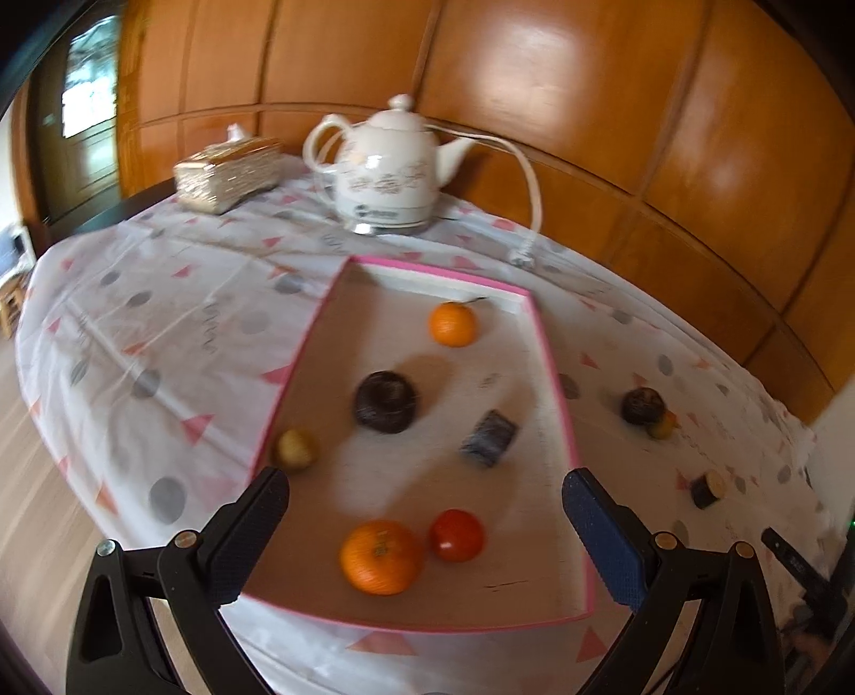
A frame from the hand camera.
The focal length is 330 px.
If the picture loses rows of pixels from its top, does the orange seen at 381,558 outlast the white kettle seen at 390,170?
Yes
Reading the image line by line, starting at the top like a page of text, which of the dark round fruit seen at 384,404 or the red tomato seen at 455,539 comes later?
The red tomato
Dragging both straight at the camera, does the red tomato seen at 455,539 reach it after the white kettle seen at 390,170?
No
